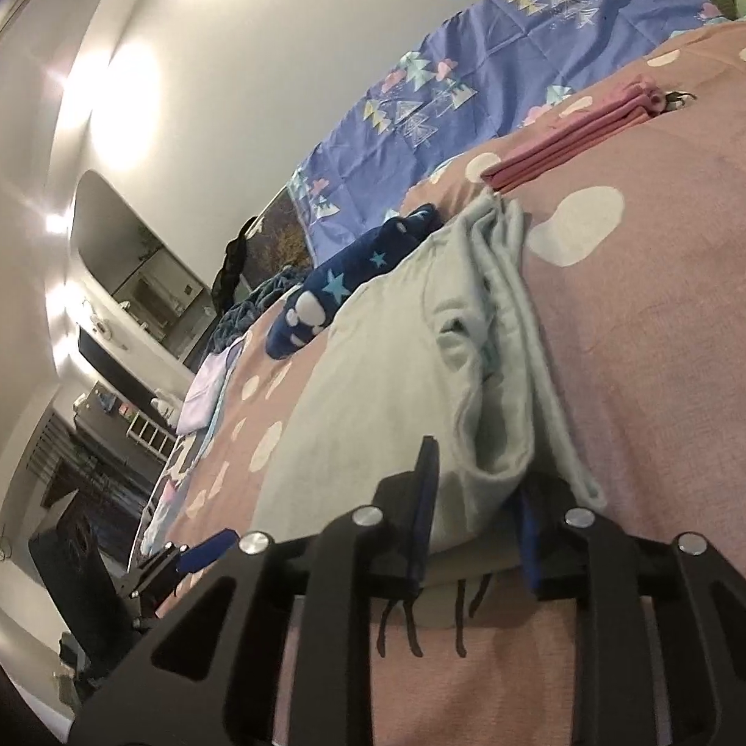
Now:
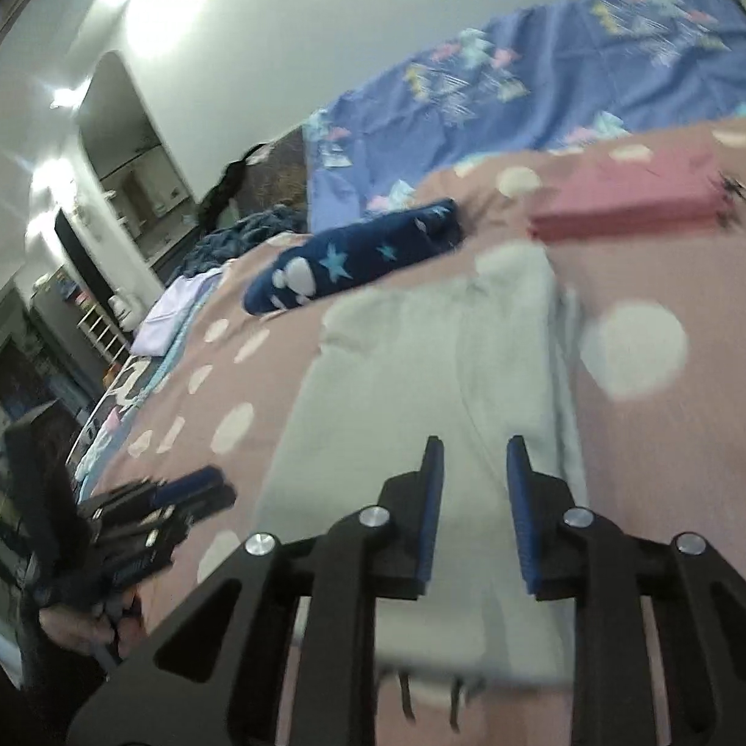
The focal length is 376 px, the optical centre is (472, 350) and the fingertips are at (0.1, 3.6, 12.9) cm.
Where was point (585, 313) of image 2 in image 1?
[532, 219]
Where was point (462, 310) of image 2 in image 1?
[427, 265]
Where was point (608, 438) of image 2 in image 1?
[564, 296]
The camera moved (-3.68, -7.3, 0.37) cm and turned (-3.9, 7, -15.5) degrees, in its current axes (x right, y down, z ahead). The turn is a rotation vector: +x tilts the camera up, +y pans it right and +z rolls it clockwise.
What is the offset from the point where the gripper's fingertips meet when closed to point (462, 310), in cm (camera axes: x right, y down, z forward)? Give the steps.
Same point in image 1: (427, 265)
Lens distortion: small
Corrected for the turn = (427, 265) rotated by (3.9, -7, 15.5) degrees = (408, 220)
Disparity in y = 220 − 310 = -90 px
Pixels from centre = 220 − 350 = -130 px
Depth = (focal length × move down − pixels from centre × move ahead) / disparity = (376 × (-7.3) − (-130) × 0.37) / (-90) = (-2744.8 − (-48.1)) / (-90) = -2696.7 / (-90) = 30.0 cm
Right of the camera = (x − centre x) × depth / focal length = (462 − 472) × 30.0 / 376 = -0.8 cm
Down from the camera = (y − centre y) × depth / focal length = (310 − 350) × 30.0 / 376 = -3.2 cm
From the fingertips = (right, down, depth) − fingertips = (-0.8, -3.2, 30.0) − (0.1, 3.6, 12.9) = (-0.9, -6.8, 17.1) cm
Is that point where the fingertips would close? no
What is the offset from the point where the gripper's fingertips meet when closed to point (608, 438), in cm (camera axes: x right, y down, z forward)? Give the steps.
Same point in image 1: (564, 296)
Lens distortion: small
Corrected for the turn = (564, 296) rotated by (3.9, -7, 15.5) degrees = (532, 292)
Disparity in y = 292 − 438 = -146 px
Pixels from centre = 292 − 350 = -58 px
Depth = (focal length × move down − pixels from centre × move ahead) / disparity = (376 × (-7.3) − (-58) × 0.37) / (-146) = (-2744.8 − (-21.46)) / (-146) = -2723.34 / (-146) = 18.7 cm
Right of the camera ≈ 7.2 cm
Down from the camera ≈ 4.7 cm
From the fingertips = (right, down, depth) − fingertips = (7.2, 4.7, 18.7) − (0.1, 3.6, 12.9) = (7.1, 1.1, 5.8) cm
Is that point where the fingertips would close? no
